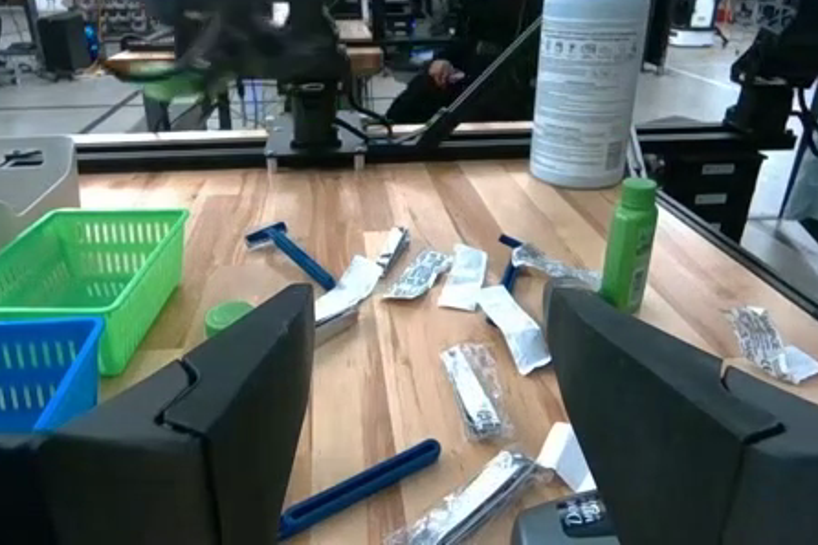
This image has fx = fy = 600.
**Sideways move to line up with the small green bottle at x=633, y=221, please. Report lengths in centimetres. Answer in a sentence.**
Seen from the wrist camera, the small green bottle at x=633, y=221 is offset from the fingertips by 15.7 cm right.

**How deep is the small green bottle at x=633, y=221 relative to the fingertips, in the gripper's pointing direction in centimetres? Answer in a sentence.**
Measured along the approach axis, the fingertips are short of the small green bottle at x=633, y=221 by 28.0 cm.

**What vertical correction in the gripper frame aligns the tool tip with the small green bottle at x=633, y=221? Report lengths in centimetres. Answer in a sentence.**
The gripper's vertical error to the small green bottle at x=633, y=221, expressed in its own frame, is 8.1 cm down.

